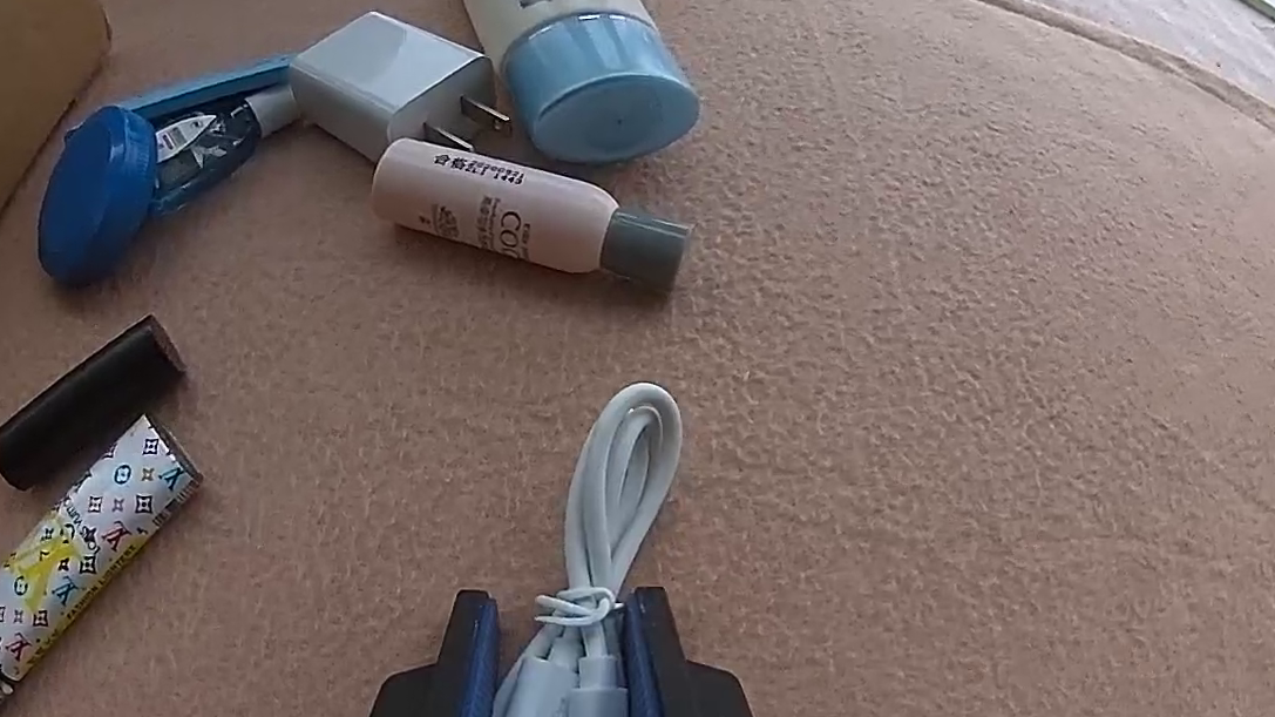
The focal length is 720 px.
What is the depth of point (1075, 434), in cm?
13.6
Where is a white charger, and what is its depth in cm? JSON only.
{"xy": [379, 80], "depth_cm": 16.0}
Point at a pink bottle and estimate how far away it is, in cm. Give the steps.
Pixel: (503, 203)
Endpoints: (516, 260), (542, 170)
Apparent size = √((542 - 516)² + (260 - 170)²) = 94 px
Actual size ≈ 2.0 cm
Distance = focal length × actual size / apparent size = 720 × 2.0 / 94 = 15.3 cm
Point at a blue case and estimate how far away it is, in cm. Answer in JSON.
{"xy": [120, 174], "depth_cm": 14.8}
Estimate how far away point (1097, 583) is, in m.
0.12
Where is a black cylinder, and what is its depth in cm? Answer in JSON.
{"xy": [87, 405], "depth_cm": 13.6}
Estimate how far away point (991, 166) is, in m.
0.17
